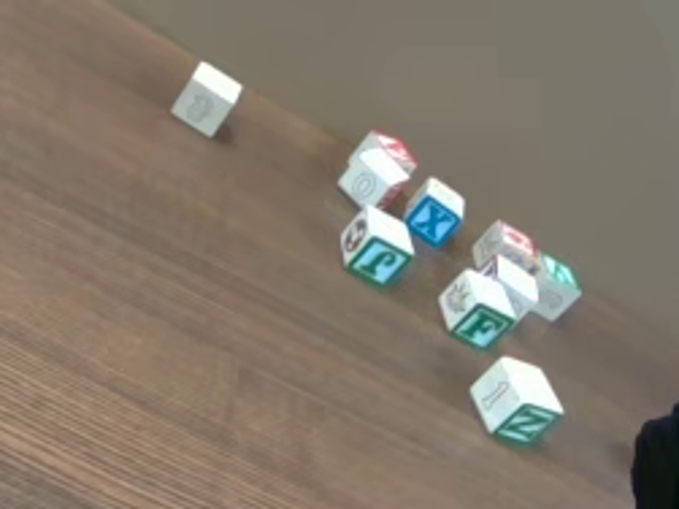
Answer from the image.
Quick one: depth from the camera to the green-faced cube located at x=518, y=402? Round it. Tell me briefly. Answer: Estimated at 18 inches.
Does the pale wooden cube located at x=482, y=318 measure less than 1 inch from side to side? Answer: no
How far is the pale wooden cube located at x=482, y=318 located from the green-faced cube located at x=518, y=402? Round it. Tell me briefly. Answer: 3 inches or so.
